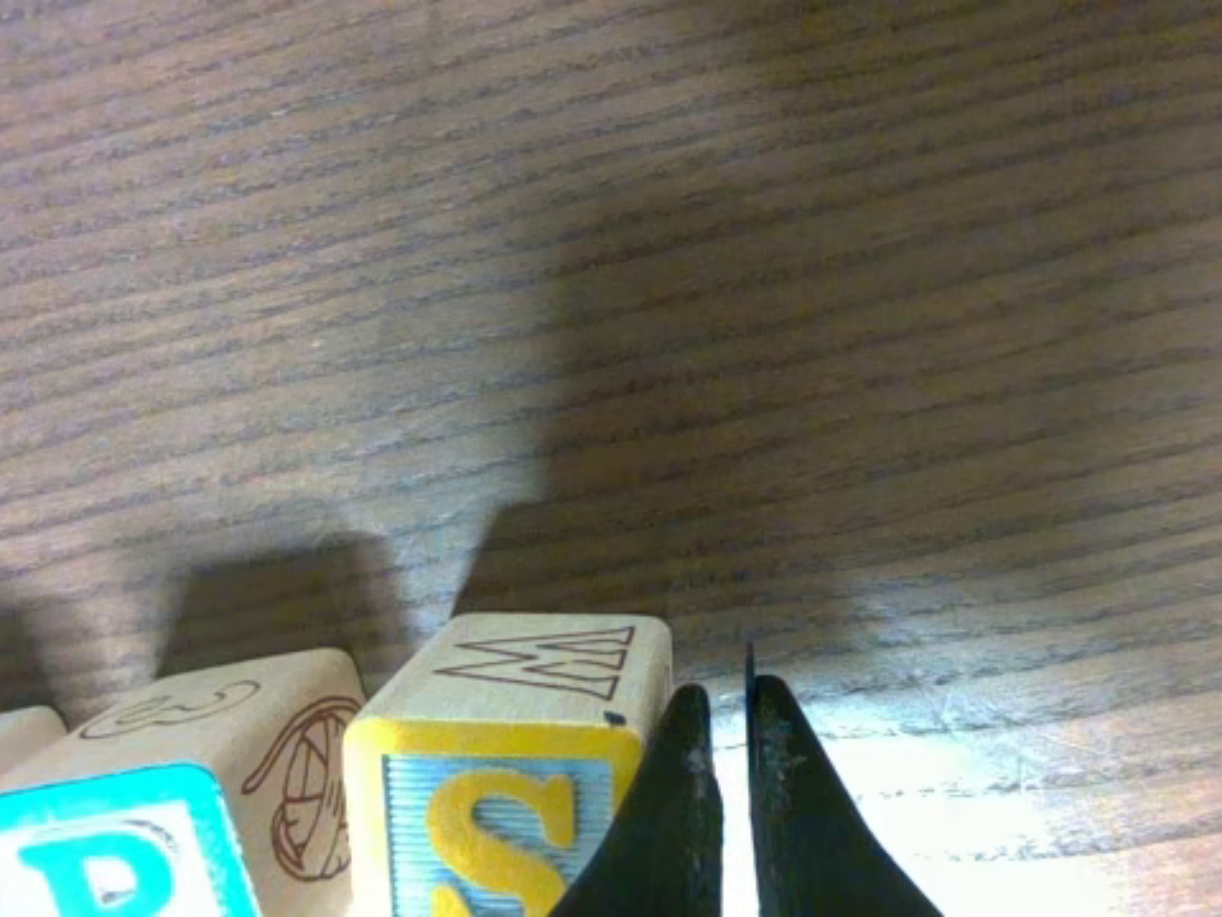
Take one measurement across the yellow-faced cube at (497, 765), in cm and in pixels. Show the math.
Actual size ≈ 2.9 cm
Opposite edges: (347, 765), (637, 765)
Size in pixels = 637 − 347 = 290 px
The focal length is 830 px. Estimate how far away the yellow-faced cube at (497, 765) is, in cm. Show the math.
Depth = focal length × actual size / size in pixels = 830 × 2.9 / 290 = 8.3 cm
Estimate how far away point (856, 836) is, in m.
0.063
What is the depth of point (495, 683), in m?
0.086
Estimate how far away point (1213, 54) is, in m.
0.096
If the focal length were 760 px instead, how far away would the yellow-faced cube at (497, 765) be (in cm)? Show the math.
Depth = focal length × actual size / size in pixels = 760 × 2.9 / 290 = 7.6 cm
